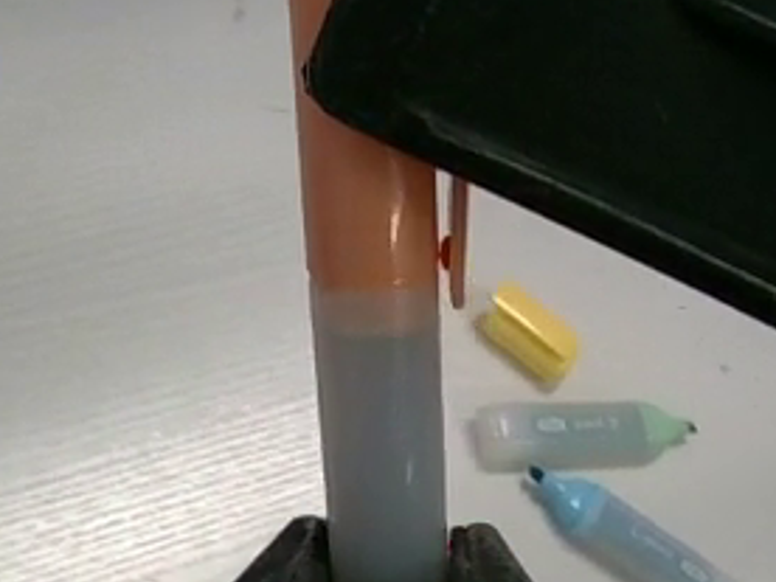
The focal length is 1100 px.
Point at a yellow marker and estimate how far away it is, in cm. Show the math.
Pixel: (532, 335)
Edges: (493, 306), (569, 364)
Apparent size = √((569 − 493)² + (364 − 306)²) = 96 px
Physical size ≈ 3.9 cm
Depth = focal length × physical size ÷ apparent size = 1100 × 3.9 ÷ 96 = 44.7 cm
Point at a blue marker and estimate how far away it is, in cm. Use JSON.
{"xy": [594, 518], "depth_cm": 42.8}
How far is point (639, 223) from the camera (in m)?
0.104
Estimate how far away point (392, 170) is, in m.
0.111
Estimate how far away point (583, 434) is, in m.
0.441
